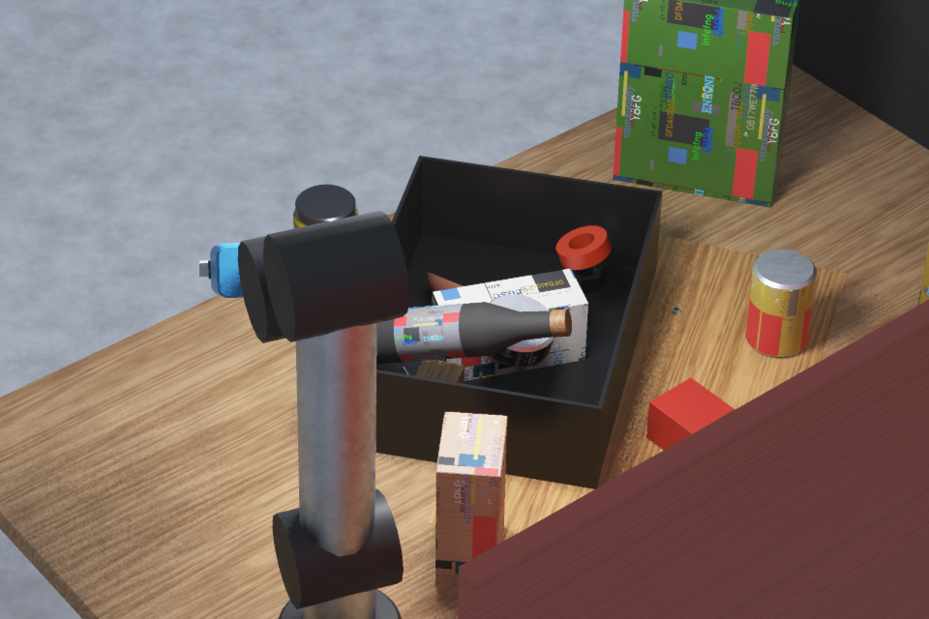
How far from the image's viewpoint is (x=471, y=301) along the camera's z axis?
2.796 m

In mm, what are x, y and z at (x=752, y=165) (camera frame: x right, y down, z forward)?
(361, -180, 3055)

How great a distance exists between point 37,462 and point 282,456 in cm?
27.2

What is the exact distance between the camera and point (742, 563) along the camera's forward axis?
80.01 inches

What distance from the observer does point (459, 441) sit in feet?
8.230

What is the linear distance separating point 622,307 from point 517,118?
66.17 inches

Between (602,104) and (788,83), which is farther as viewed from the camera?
(602,104)

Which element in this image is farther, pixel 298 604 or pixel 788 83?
pixel 788 83

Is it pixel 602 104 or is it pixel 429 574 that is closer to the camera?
pixel 429 574

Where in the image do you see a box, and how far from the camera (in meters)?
(468, 490), 2.486 meters

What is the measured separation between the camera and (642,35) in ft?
9.776

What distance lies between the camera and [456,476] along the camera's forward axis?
2.475 metres

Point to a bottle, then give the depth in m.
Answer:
(464, 331), 2.655 m

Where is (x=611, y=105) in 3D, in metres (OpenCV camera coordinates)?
(0.277, -0.385, 4.604)

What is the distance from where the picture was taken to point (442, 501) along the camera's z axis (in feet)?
8.200

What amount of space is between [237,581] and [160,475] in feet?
0.619

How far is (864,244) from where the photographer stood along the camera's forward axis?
9.953 ft

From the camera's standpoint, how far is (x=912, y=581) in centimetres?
226.0

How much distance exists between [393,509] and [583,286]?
1.415 ft
